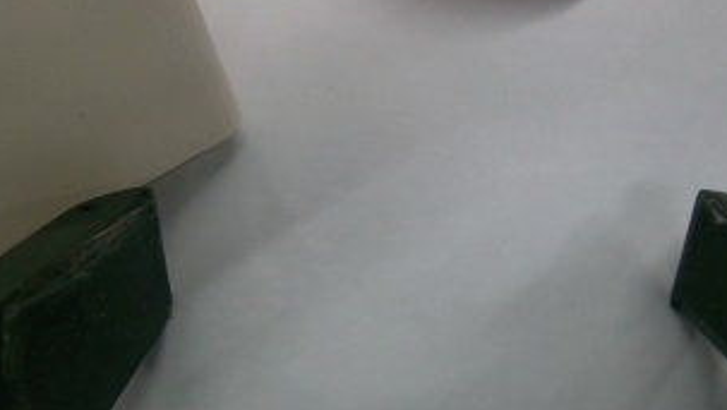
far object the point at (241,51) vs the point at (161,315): the point at (241,51)
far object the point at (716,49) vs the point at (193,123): the point at (716,49)
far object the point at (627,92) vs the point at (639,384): the point at (627,92)
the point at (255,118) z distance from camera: 4.5 inches
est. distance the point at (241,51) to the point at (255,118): 0.8 inches
